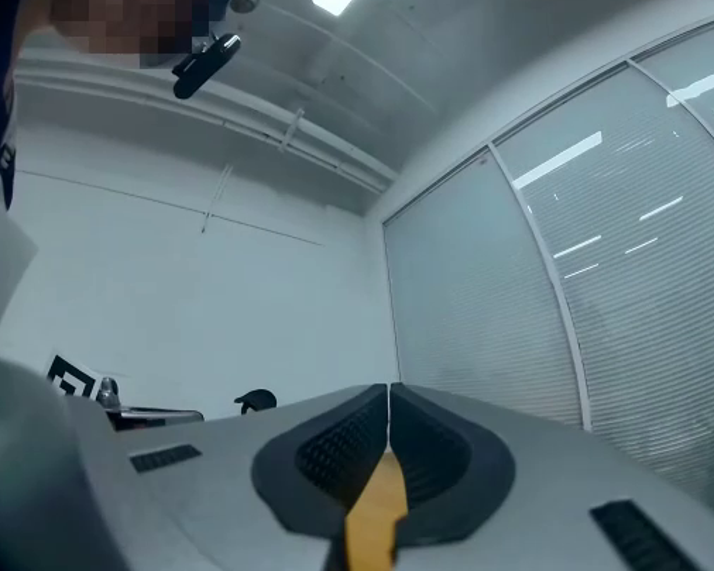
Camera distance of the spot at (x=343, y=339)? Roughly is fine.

153cm

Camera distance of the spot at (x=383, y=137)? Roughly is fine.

196cm

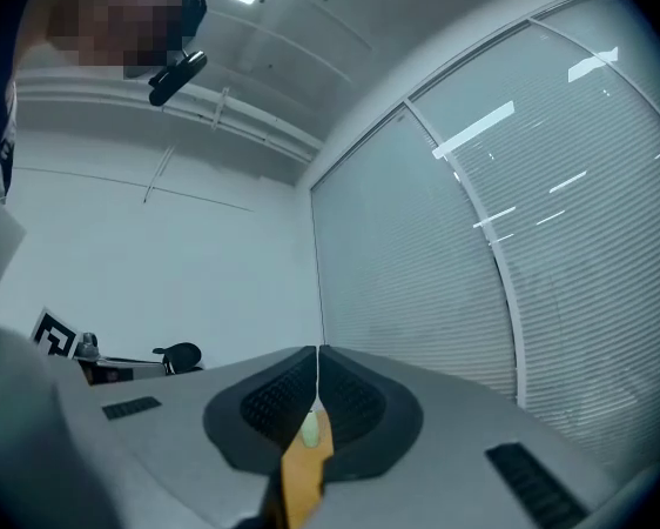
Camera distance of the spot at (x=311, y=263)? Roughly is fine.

142cm

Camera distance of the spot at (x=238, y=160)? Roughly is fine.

150cm

